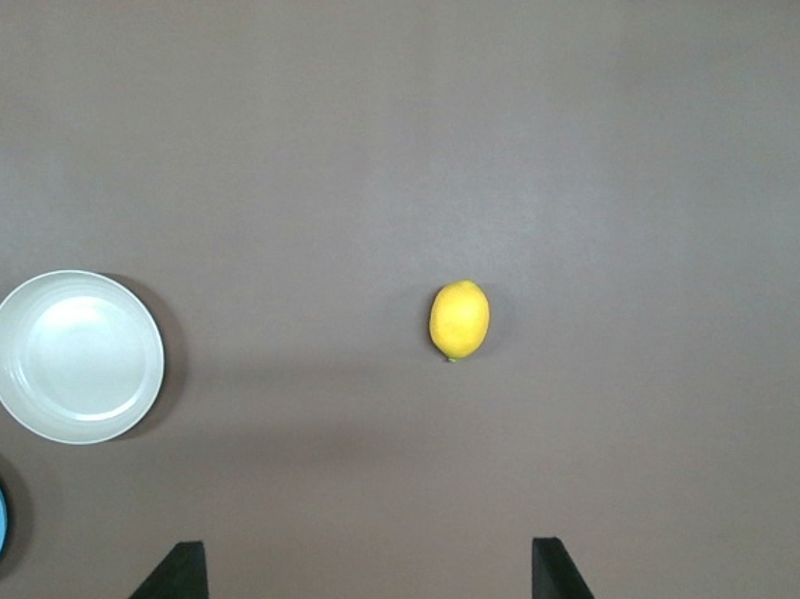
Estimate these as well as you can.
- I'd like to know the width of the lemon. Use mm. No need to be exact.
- 63 mm
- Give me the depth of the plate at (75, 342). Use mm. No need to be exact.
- 634 mm
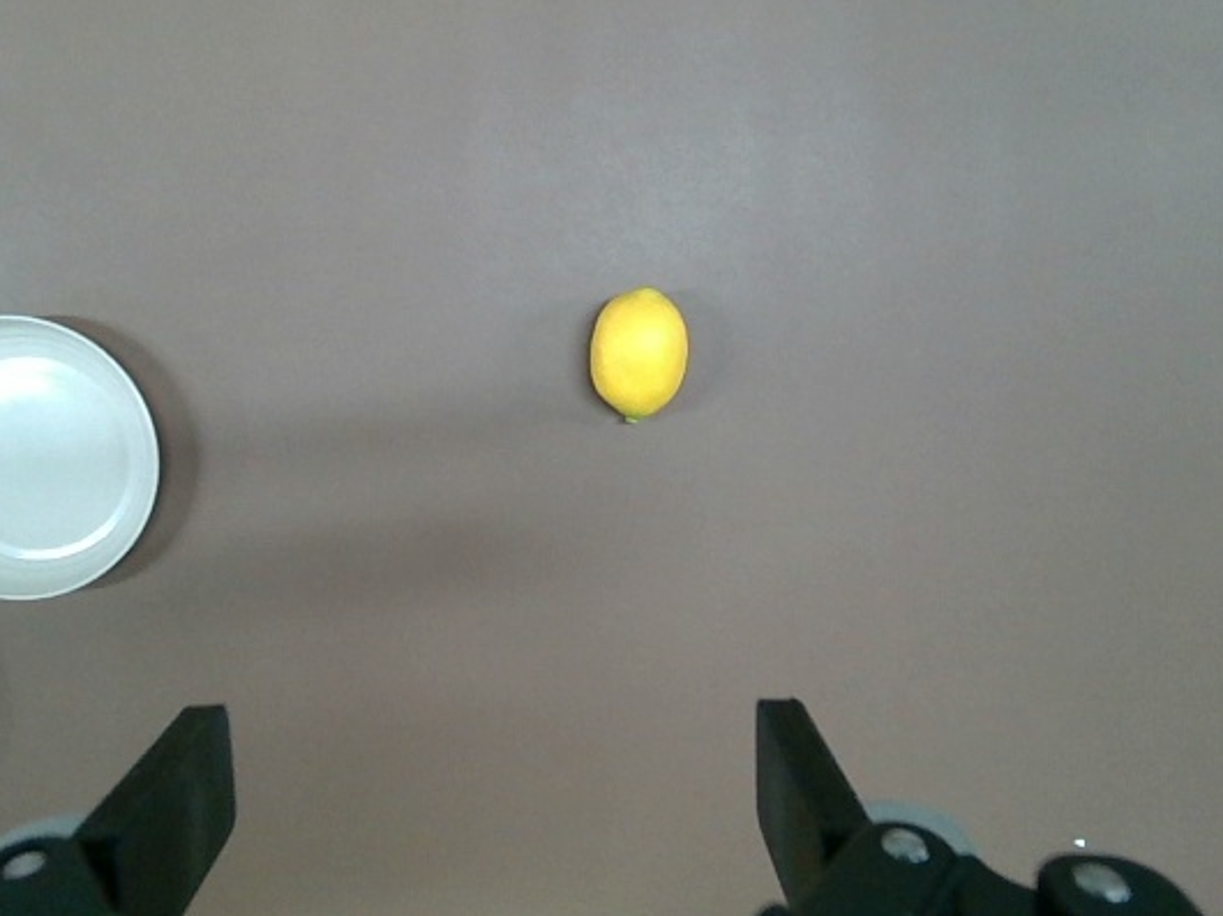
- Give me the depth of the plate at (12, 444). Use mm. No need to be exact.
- 623 mm
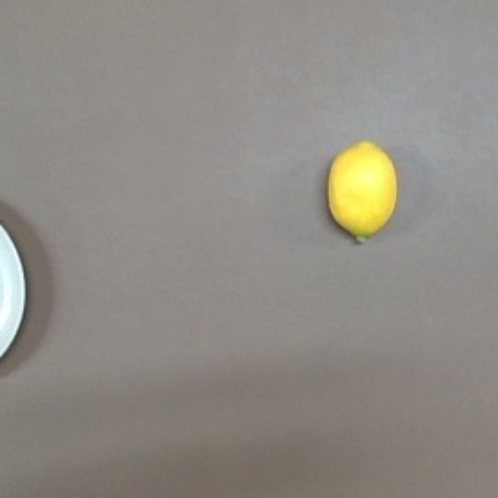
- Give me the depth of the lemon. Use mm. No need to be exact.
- 633 mm
